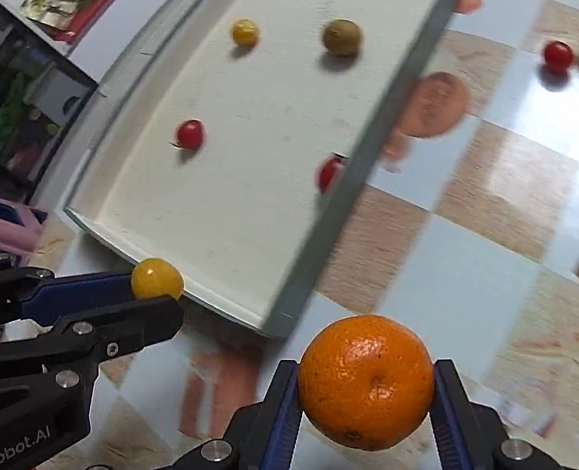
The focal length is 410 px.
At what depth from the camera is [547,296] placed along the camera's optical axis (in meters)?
0.17

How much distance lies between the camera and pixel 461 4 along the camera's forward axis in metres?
0.25

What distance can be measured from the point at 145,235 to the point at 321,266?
0.14 meters

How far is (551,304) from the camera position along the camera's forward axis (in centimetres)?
16.8

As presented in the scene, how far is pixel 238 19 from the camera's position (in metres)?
0.34

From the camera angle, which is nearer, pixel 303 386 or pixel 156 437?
pixel 303 386

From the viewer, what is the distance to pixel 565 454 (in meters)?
0.14

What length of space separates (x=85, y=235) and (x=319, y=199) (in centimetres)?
21.5

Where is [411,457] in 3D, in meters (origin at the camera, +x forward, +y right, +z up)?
(0.172, 0.056, -0.108)

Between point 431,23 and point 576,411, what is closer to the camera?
point 576,411

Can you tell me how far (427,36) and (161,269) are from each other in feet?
0.67

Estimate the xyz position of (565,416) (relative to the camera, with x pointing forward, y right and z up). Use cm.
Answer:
(14.6, 12.7, -8.5)

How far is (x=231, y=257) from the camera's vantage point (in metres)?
0.25

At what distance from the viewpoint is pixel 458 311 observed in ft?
0.61

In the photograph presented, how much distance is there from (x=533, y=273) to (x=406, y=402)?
4.82 inches

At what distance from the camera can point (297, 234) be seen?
0.778ft

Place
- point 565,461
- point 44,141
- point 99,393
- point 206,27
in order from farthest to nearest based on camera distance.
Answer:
point 44,141 → point 206,27 → point 99,393 → point 565,461

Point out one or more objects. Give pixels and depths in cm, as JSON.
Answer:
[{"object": "orange", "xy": [366, 392], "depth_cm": 9.8}]
